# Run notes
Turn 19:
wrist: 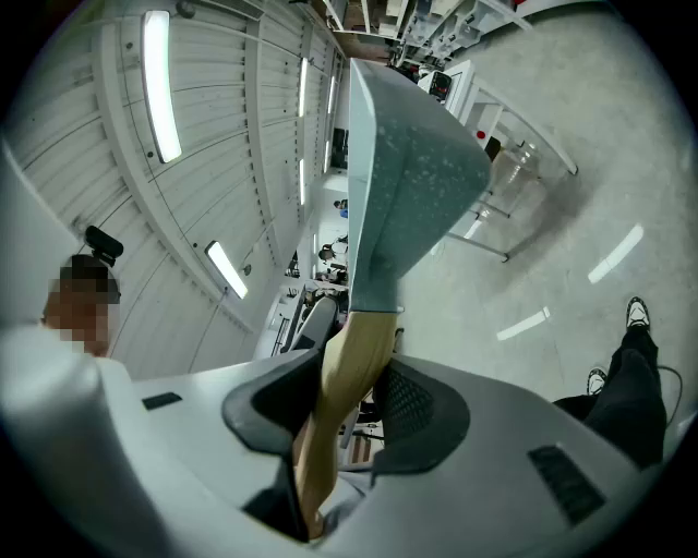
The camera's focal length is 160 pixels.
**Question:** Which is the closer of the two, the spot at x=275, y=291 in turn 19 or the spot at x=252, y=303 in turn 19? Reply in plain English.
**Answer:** The spot at x=275, y=291 in turn 19 and the spot at x=252, y=303 in turn 19 differ in depth, and the closer of them is the spot at x=252, y=303 in turn 19.

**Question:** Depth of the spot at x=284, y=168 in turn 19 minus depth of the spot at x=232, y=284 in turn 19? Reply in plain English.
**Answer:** The front-to-back separation from the spot at x=232, y=284 in turn 19 back to the spot at x=284, y=168 in turn 19 is 1.35 m.

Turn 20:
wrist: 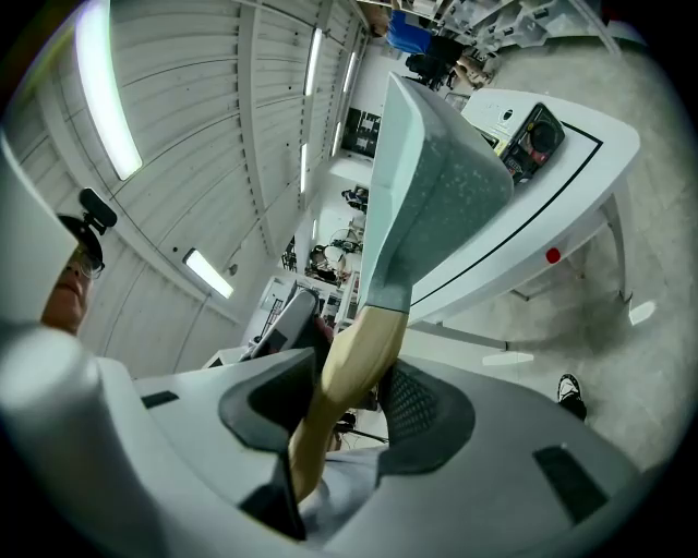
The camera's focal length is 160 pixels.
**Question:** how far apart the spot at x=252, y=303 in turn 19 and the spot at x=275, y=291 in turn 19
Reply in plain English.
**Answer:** The actual distance between the spot at x=252, y=303 in turn 19 and the spot at x=275, y=291 in turn 19 is close to 0.71 m.

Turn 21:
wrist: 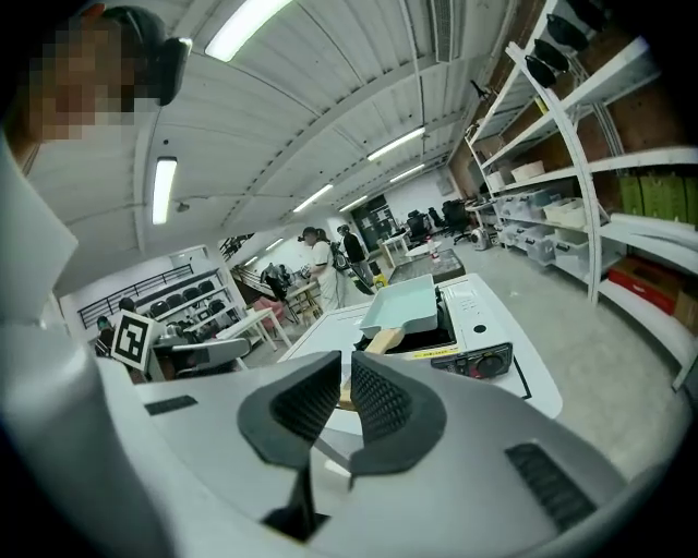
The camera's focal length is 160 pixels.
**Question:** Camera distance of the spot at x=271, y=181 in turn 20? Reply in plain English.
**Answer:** The spot at x=271, y=181 in turn 20 lies at roughly 3.00 m from the camera.

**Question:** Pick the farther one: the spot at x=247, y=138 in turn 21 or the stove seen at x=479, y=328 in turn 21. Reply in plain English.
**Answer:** Of the spot at x=247, y=138 in turn 21 and the stove seen at x=479, y=328 in turn 21, the camera is farther from the spot at x=247, y=138 in turn 21.

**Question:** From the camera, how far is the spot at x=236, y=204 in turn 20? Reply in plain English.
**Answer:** The estimated depth of the spot at x=236, y=204 in turn 20 from the camera is 2.28 m.

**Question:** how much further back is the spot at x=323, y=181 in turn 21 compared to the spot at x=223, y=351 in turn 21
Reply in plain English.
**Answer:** How much farther the spot at x=323, y=181 in turn 21 is than the spot at x=223, y=351 in turn 21 from the camera: 3.78 m.

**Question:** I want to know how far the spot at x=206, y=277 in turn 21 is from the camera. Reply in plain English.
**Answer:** Relative to the camera, the spot at x=206, y=277 in turn 21 sits at a depth of 2.85 m.

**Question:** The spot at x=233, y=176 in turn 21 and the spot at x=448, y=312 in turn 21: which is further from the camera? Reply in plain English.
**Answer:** Of the spot at x=233, y=176 in turn 21 and the spot at x=448, y=312 in turn 21, the one sitting further away is the spot at x=233, y=176 in turn 21.

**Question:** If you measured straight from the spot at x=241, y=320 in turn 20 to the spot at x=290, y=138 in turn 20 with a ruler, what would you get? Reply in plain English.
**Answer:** The spot at x=241, y=320 in turn 20 and the spot at x=290, y=138 in turn 20 sit about 4.31 m from each other.

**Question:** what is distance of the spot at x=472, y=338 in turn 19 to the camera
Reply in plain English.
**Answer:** The scene depth at the spot at x=472, y=338 in turn 19 is 1.02 m.

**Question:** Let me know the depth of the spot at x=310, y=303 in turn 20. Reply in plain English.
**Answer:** In camera coordinates, the spot at x=310, y=303 in turn 20 has a depth of 0.19 m.

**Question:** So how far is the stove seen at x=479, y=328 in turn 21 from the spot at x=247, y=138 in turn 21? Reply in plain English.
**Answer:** The stove seen at x=479, y=328 in turn 21 and the spot at x=247, y=138 in turn 21 are 2.76 m apart.

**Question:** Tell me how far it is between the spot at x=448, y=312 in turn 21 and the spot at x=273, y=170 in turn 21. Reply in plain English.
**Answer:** The distance of the spot at x=448, y=312 in turn 21 from the spot at x=273, y=170 in turn 21 is about 3.10 m.

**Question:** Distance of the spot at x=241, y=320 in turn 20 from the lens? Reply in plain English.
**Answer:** Measured from the camera, the spot at x=241, y=320 in turn 20 is 3.40 m away.

